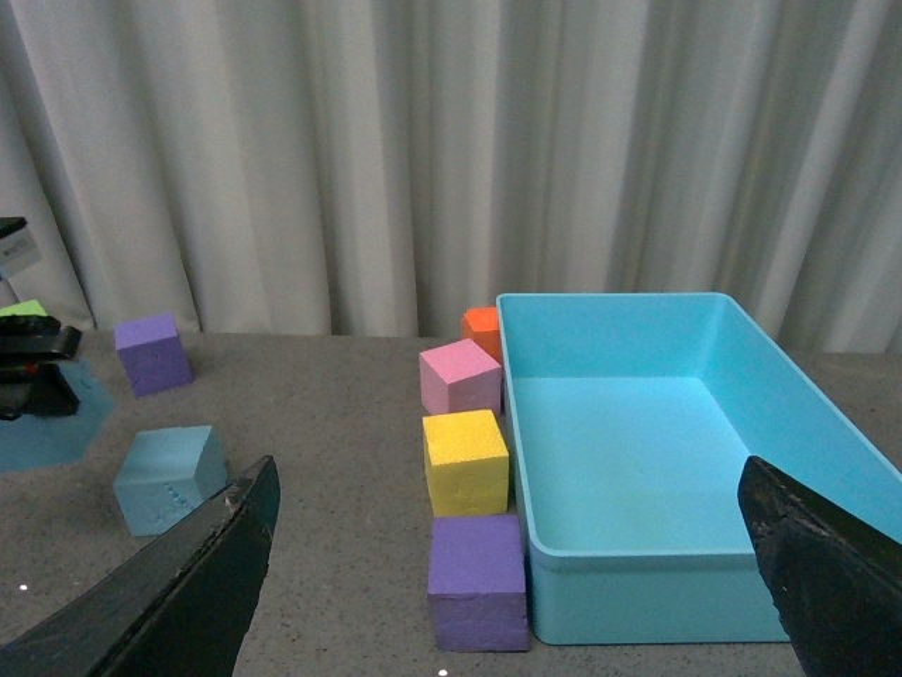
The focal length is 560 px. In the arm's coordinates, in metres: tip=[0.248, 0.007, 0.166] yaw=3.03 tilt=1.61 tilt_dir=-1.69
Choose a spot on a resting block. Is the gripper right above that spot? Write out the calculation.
Resting block: pixel (169, 480)
Where the gripper would land: below the image
Offset right in the image ≈ -0.221 m
Offset up in the image ≈ 0.237 m
Image right, in the arm's axes = (cos(yaw), sin(yaw)) = (cos(3.03), sin(3.03)) = (-0.994, 0.111)
Image up, in the arm's axes = (-sin(yaw), cos(yaw)) = (-0.111, -0.994)
Move = offset right · image right + offset up · image up = -0.221 · (-0.994, 0.111) + 0.237 · (-0.111, -0.994) = (0.193, -0.260) m
New position = tip + move = (0.248, 0.007) + (0.193, -0.260) = (0.441, -0.253) m
Length of the move = √(0.193² + (-0.260)²) = 0.324 m
Lined up (within 0.02 m)? 0.324 ≥ 0.02, so no
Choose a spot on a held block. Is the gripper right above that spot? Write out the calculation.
Held block: pixel (54, 442)
Where the gripper would land: below the image
Offset right in the image ≈ -0.271 m
Offset up in the image ≈ 0.212 m
Image right, in the arm's axes = (cos(yaw), sin(yaw)) = (cos(3.03), sin(3.03)) = (-0.994, 0.111)
Image up, in the arm's axes = (-sin(yaw), cos(yaw)) = (-0.111, -0.994)
Move = offset right · image right + offset up · image up = -0.271 · (-0.994, 0.111) + 0.212 · (-0.111, -0.994) = (0.246, -0.241) m
New position = tip + move = (0.248, 0.007) + (0.246, -0.241) = (0.494, -0.234) m
Length of the move = √(0.246² + (-0.241)²) = 0.344 m
Lined up (within 0.02 m)? 0.344 ≥ 0.02, so no
